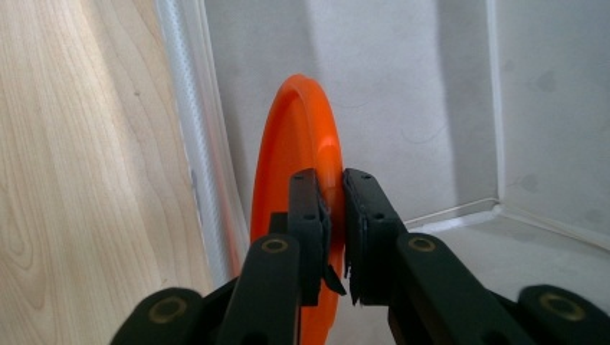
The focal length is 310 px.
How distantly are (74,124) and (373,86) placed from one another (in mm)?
256

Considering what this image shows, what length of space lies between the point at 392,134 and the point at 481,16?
0.14 metres

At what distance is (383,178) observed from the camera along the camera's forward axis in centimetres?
30.1

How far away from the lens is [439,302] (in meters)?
0.05

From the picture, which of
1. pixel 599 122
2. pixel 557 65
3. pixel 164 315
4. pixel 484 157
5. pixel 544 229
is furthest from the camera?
pixel 484 157

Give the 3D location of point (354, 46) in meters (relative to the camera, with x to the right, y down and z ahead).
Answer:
(0.046, -0.114, 0.279)

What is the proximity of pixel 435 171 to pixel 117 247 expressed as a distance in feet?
0.99

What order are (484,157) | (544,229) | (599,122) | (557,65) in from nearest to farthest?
(599,122), (557,65), (544,229), (484,157)

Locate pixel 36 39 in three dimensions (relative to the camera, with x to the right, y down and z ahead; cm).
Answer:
(-20.6, -10.4, 24.0)

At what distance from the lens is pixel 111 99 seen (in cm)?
25.4

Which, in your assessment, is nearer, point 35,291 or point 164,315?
point 164,315

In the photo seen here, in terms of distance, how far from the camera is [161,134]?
0.26 m

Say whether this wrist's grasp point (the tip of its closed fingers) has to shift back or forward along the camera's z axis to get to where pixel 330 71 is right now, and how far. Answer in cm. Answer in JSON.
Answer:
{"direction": "forward", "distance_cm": 16.7}

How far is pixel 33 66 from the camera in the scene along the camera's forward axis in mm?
242

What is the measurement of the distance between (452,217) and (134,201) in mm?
303

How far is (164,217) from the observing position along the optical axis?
273mm

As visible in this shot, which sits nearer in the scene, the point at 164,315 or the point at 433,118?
the point at 164,315

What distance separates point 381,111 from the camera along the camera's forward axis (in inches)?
11.47

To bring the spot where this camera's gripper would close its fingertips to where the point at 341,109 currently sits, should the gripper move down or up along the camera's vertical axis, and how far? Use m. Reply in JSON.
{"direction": "up", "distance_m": 0.066}

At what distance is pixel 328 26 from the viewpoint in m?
0.27

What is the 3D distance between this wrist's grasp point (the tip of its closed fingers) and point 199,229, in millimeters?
200

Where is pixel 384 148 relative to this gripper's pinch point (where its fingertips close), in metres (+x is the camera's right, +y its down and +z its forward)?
(0.068, -0.032, 0.185)

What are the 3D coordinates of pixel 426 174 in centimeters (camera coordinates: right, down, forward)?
(12.1, 0.1, 30.7)

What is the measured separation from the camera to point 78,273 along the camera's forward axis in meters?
0.27

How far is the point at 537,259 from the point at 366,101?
192 mm

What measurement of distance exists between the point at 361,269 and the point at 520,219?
30.1 centimetres
